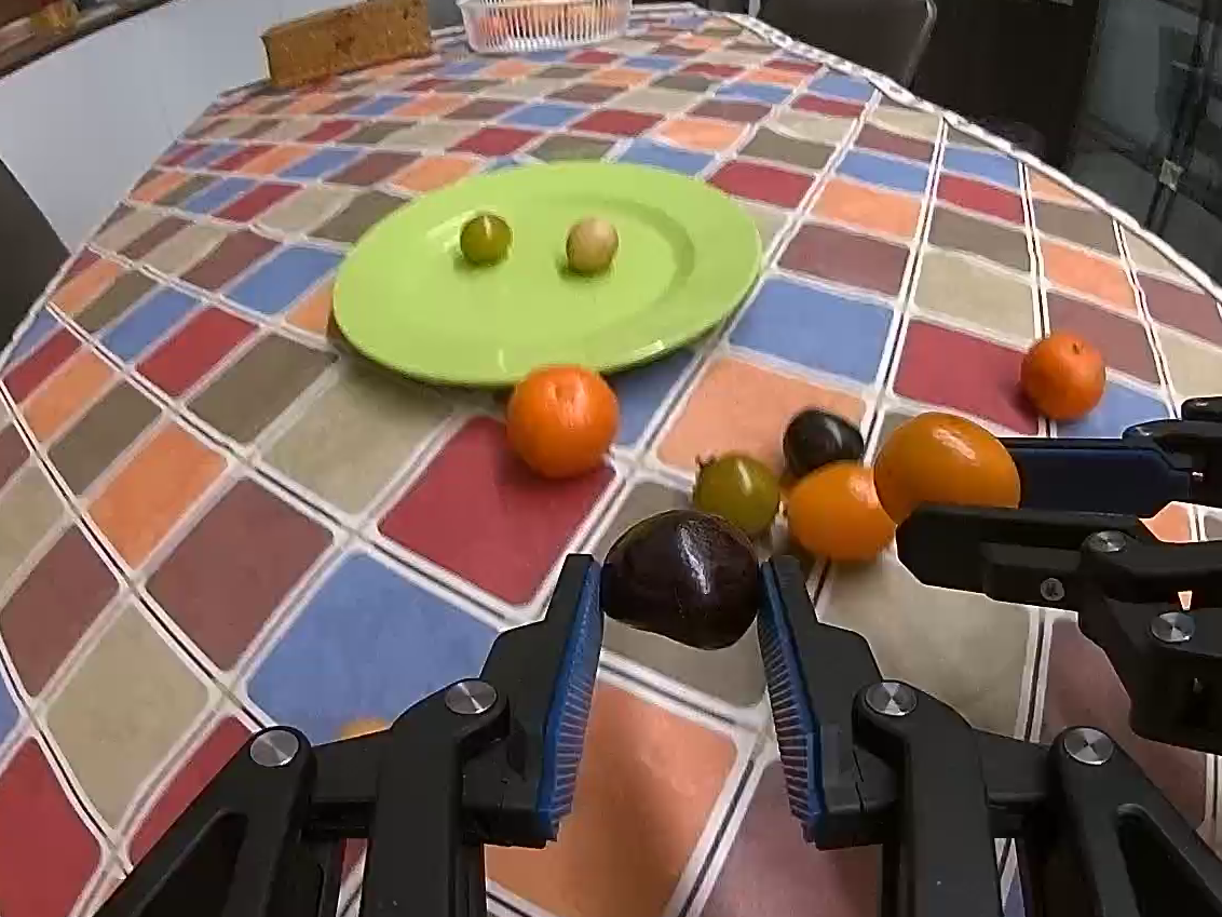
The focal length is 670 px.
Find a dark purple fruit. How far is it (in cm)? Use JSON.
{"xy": [682, 580], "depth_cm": 11.3}
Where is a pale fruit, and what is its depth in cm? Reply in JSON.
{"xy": [591, 242], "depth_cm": 32.5}
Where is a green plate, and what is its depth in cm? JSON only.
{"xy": [472, 332], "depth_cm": 30.1}
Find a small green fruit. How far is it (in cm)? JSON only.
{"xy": [485, 237], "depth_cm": 33.7}
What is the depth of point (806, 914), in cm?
13.0
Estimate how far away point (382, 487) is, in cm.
23.5
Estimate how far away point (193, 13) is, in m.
1.287
